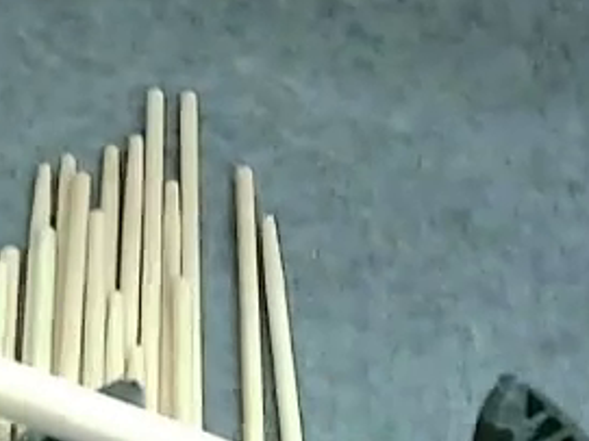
pixel 311,120 depth value: 36.0 cm
pixel 368,292 depth (from camera): 32.0 cm
pixel 153,14 farther than pixel 177,400 by: 9.5 cm
